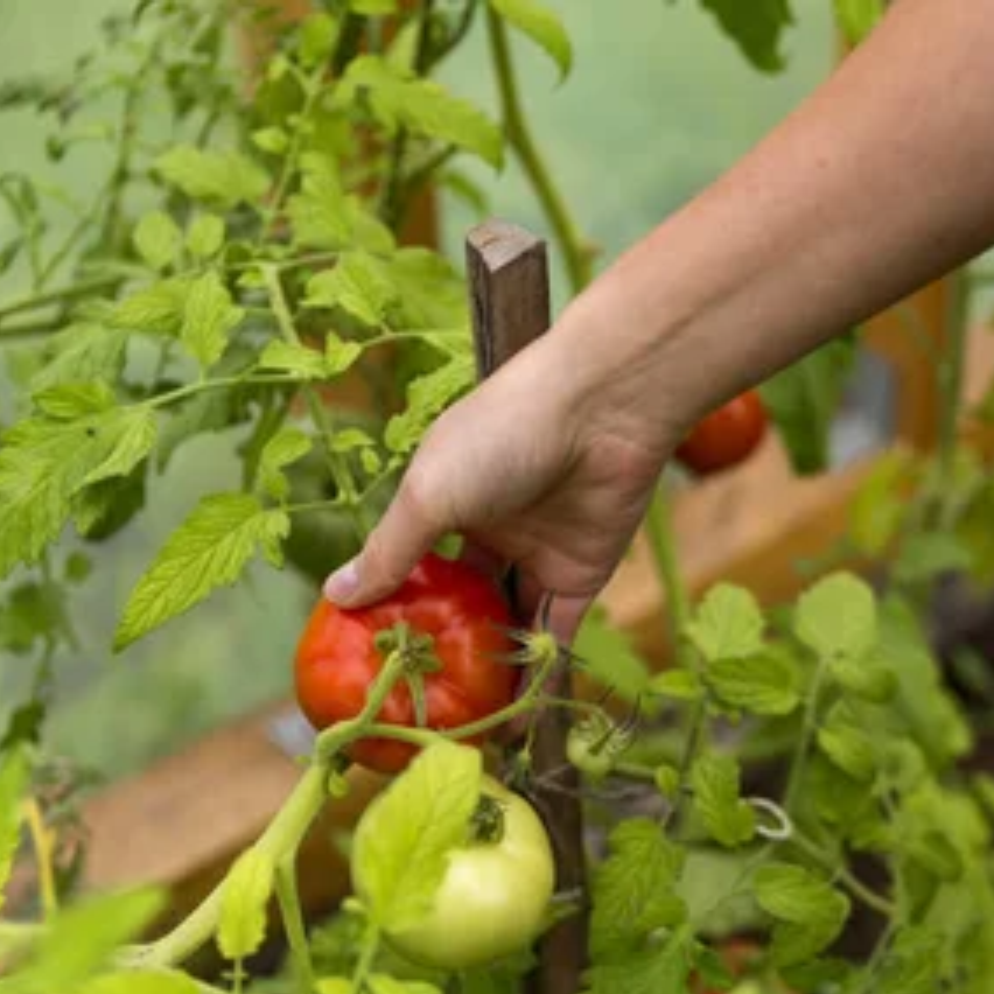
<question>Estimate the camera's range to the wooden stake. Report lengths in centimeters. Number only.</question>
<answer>120</answer>
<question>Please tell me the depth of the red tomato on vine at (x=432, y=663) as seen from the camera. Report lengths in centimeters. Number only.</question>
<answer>112</answer>
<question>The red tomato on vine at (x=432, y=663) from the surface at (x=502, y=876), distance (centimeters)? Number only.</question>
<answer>8</answer>
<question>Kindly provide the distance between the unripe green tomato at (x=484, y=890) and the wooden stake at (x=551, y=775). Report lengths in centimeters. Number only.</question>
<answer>12</answer>
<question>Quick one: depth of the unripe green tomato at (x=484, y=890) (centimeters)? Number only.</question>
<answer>109</answer>
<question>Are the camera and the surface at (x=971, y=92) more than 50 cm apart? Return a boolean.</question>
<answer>True</answer>
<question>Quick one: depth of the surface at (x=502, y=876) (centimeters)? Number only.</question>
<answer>109</answer>
